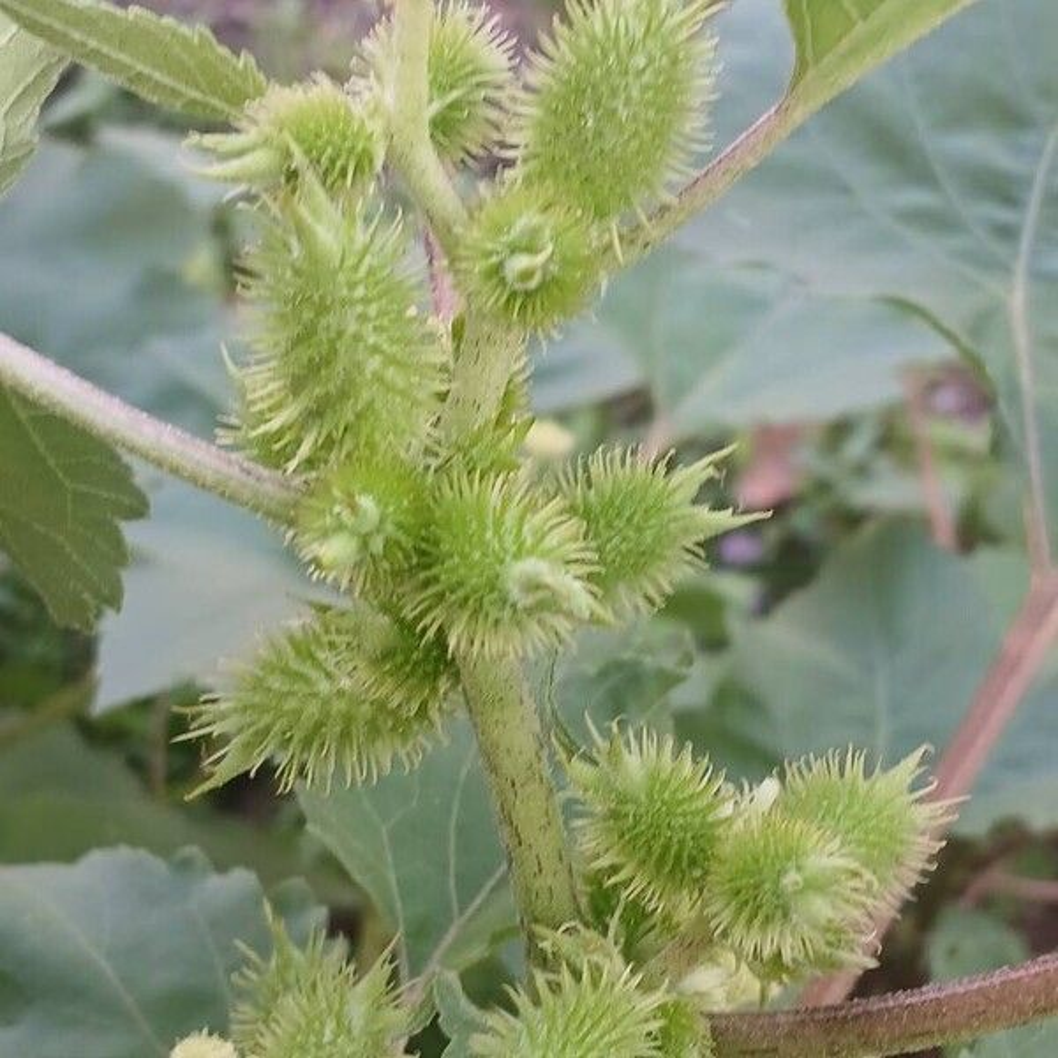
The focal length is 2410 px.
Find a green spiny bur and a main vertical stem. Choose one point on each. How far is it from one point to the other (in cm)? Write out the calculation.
Green spiny bur: at (334, 341), depth ≈ 18.3 cm
Main vertical stem: at (521, 789), depth ≈ 19.9 cm
Offset across the image ≈ 3.8 cm
Depth offset = 19.9 - 18.3 = 1.6 cm
Total distance = sqrt(offset across the image^2 + depth offset^2) = sqrt(3.8^2 + 1.6^2) = 4.1 cm
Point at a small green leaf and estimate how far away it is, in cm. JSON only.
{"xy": [424, 856], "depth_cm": 25.7}
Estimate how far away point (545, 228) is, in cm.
18.5
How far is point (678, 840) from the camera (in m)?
0.20
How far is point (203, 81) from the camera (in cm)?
18.8
